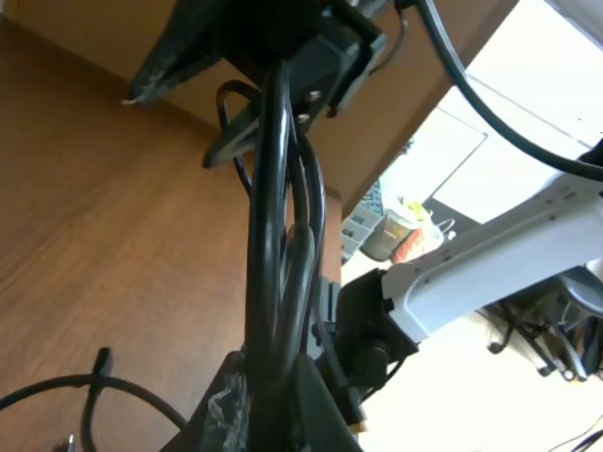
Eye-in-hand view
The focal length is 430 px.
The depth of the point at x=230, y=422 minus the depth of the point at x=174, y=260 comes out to -0.50 m.
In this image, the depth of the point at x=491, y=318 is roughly 2.76 m.
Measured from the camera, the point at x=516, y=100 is 2.36 m away.
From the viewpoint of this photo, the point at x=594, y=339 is 2.67 m away.
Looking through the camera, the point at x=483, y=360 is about 2.35 m away.
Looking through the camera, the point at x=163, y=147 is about 0.76 m away.
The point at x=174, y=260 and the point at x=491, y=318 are 2.63 m apart.
